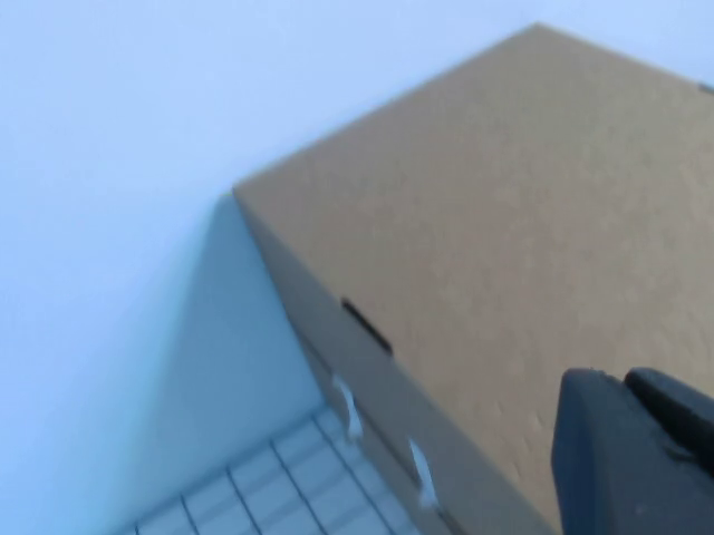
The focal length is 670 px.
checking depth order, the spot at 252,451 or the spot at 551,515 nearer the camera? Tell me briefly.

The spot at 551,515.

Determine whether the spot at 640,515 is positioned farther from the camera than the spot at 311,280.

no

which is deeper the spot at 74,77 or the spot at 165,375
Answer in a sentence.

That's the spot at 165,375.

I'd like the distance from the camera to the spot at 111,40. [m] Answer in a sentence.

The camera is 0.396 metres from the spot at 111,40.

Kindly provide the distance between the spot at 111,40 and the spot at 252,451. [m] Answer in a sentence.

It's about 0.394 metres.

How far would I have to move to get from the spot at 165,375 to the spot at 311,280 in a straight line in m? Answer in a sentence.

I get 0.205 metres.

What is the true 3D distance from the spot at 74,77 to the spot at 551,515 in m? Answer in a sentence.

It comes to 0.344 metres.

